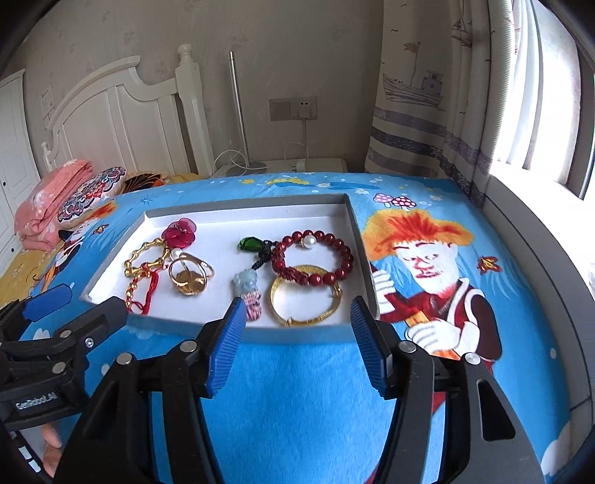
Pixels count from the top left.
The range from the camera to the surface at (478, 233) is 24.0 centimeters.
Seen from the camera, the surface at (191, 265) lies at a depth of 23.0 centimeters.
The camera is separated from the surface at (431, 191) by 32.8 centimeters.
